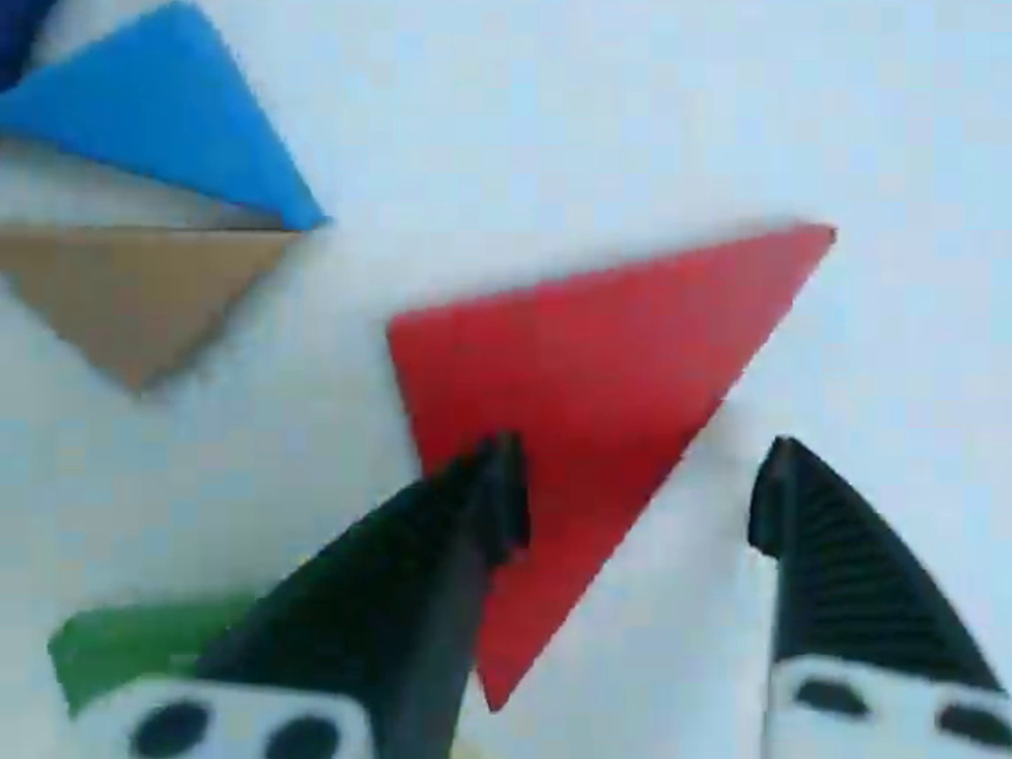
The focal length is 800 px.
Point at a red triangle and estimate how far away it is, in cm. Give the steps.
Position in the image: (604, 388)
Edge pixels: (438, 306), (669, 473)
Size in pixels = sqrt((669 - 438)^2 + (473 - 306)^2) = 285 px
Real size ≈ 4.6 cm
Depth = focal length * real size / size in pixels = 800 * 4.6 / 285 = 12.9 cm
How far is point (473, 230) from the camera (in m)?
0.119
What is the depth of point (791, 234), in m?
0.120
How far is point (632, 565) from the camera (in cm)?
13.4
